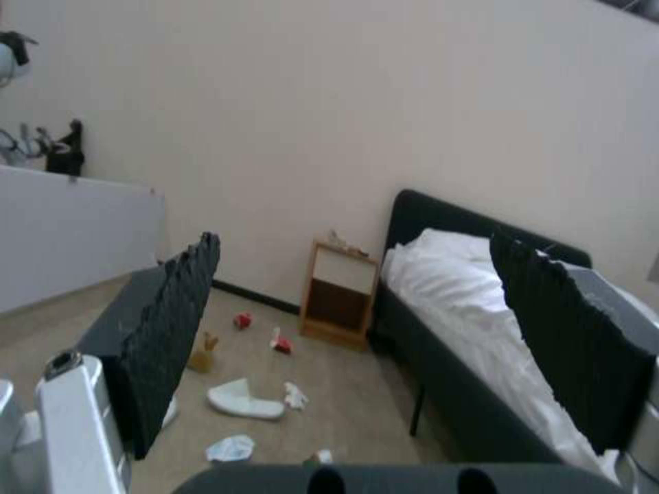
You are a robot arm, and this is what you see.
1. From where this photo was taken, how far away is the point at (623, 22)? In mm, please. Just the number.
2296
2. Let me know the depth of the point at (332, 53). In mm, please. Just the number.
2262
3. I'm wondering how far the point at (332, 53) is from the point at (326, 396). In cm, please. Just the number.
168.9
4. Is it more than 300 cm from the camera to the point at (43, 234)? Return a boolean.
false
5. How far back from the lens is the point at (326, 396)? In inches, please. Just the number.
57.1
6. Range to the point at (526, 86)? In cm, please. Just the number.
233.8
